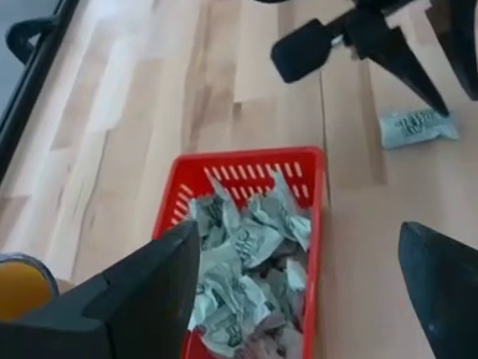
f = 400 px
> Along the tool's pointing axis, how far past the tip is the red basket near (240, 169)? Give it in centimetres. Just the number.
17.9
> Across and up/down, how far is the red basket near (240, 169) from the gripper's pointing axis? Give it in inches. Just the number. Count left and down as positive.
1.1, 1.8
